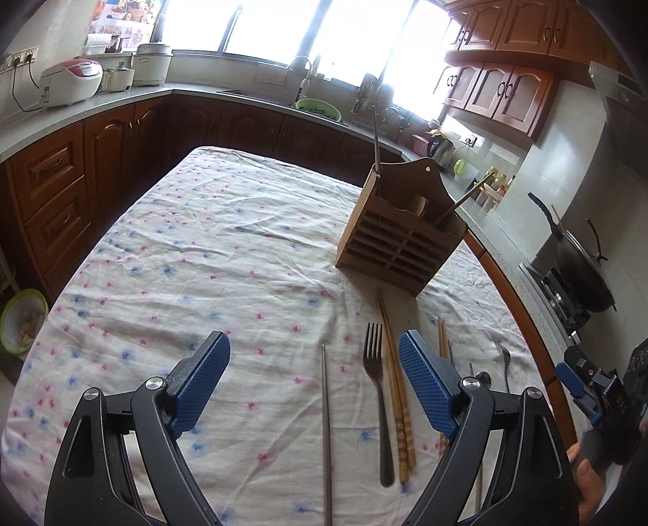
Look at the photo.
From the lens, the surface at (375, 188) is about 274 millimeters away.
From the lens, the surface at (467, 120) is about 1377 millimeters away.
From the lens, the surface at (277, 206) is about 415 millimeters away.
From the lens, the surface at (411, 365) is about 97 millimeters away.
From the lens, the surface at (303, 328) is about 252 millimeters away.
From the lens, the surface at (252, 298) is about 257 millimeters away.
